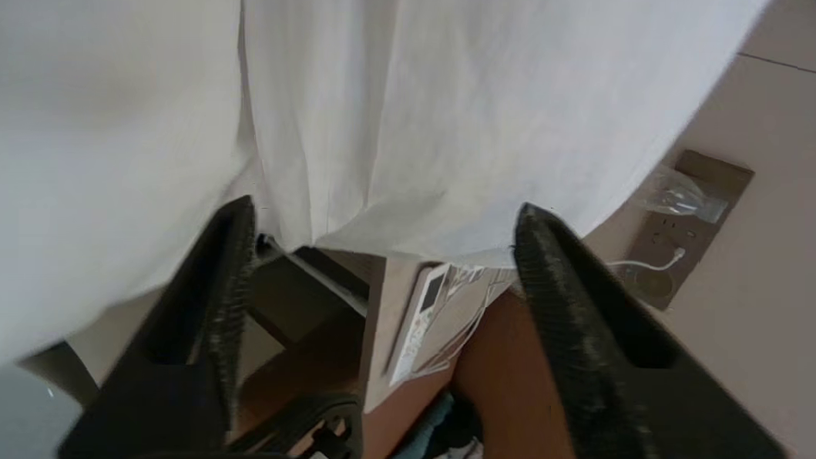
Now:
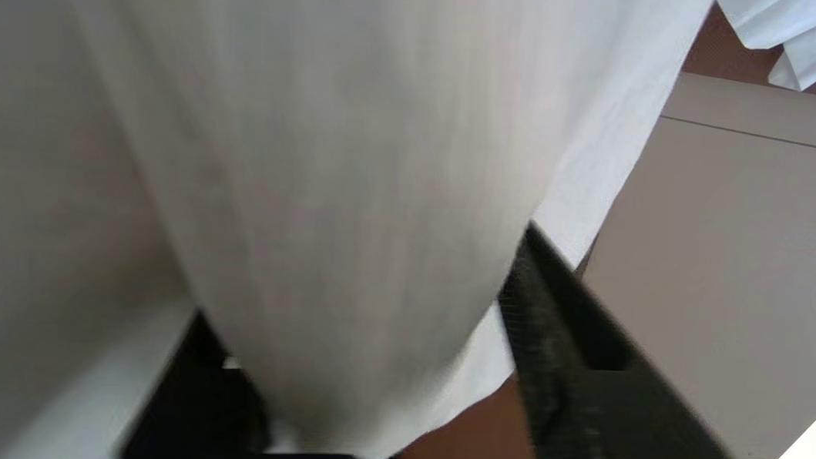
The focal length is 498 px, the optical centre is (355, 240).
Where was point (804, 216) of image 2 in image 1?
out of view
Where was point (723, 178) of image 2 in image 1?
out of view
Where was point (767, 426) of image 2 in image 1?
out of view
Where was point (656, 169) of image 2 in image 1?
out of view
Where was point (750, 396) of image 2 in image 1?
out of view
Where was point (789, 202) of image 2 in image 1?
out of view
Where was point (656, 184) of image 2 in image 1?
[813, 156]
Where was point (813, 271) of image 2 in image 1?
out of view
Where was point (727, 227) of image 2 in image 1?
out of view
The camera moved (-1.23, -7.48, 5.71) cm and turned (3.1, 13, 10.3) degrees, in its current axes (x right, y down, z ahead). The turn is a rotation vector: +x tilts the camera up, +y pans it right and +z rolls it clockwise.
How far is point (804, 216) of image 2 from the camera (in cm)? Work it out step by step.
Match in image 1: out of view, so can't triangulate
Estimated depth: about 57.3 cm
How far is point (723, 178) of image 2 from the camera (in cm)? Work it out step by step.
Match in image 1: out of view, so can't triangulate
Estimated depth: about 59.1 cm
